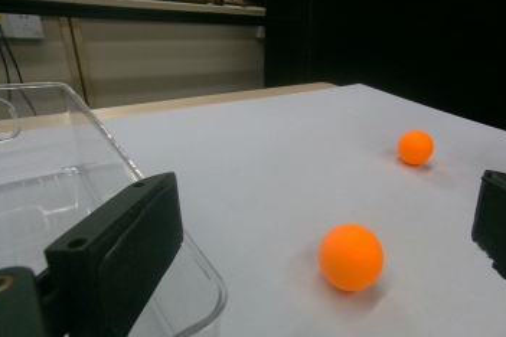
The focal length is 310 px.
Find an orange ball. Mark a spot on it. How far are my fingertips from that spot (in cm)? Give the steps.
Where the fingertips would meet: at (322, 185), depth ≈ 11.4 cm
Orange ball: at (352, 248), depth ≈ 18.1 cm
Ahead = object depth - fingertip depth = 18.1 - 11.4 = 6.7 cm
Right of the fingertips ≈ 2.3 cm
Down from the fingertips ≈ 4.1 cm
Total distance = √(ahead² + right² + down²) = √(6.7² + 2.3² + 4.1²) = 8.2 cm
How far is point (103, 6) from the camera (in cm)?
119.4
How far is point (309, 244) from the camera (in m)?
0.232
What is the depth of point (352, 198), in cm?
29.3
